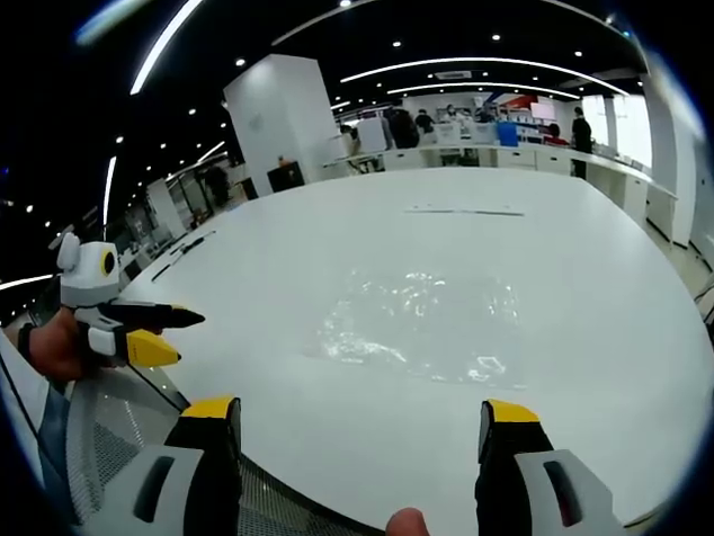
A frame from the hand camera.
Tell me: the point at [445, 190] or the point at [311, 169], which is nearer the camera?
point at [445, 190]
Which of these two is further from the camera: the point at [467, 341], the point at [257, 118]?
point at [257, 118]
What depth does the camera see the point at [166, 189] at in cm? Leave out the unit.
316.4
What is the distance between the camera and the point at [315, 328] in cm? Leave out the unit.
29.5
